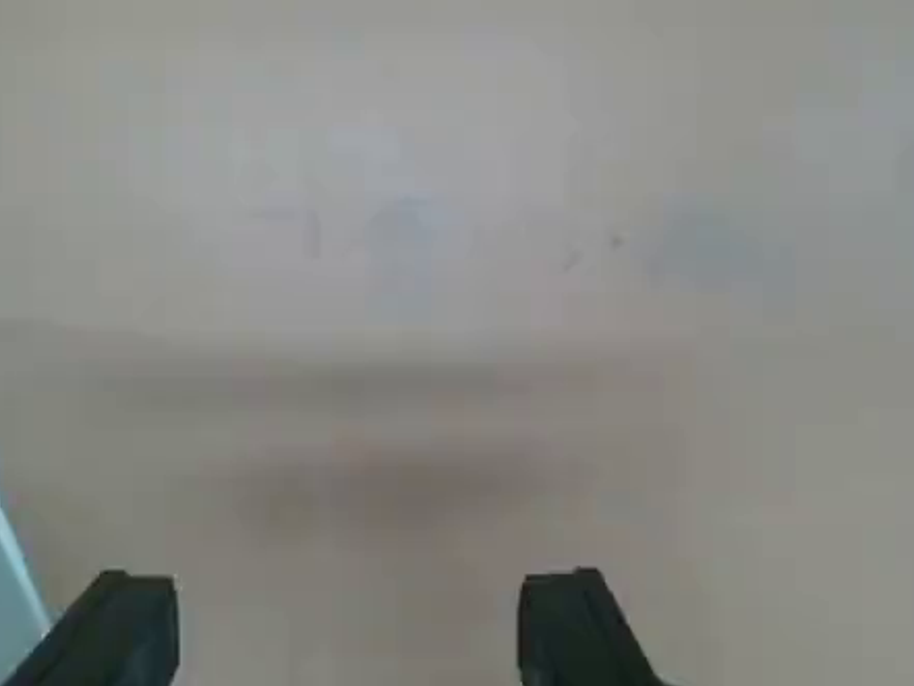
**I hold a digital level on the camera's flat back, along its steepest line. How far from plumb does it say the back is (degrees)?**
80

